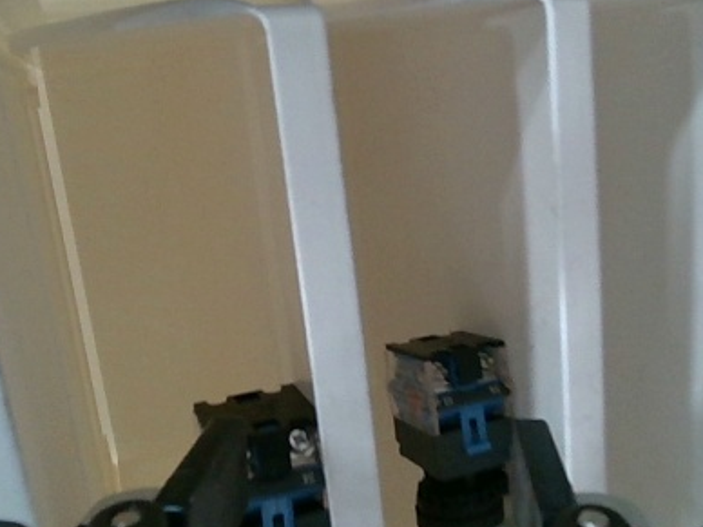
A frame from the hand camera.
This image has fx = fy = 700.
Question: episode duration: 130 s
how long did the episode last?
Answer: the episode lasted 130 seconds.

Question: In this image, which is closer: pixel (450, 373) or pixel (131, 78)?
Answer: pixel (450, 373)

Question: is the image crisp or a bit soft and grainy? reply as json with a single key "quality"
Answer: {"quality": "a bit soft and grainy"}

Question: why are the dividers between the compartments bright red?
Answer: they aren't red, the dividers are white or pale grey.

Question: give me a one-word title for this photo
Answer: compartments

Question: How much depth separates pixel (540, 107) from the point located at (452, 437)? (in inches)
Answer: 2.1

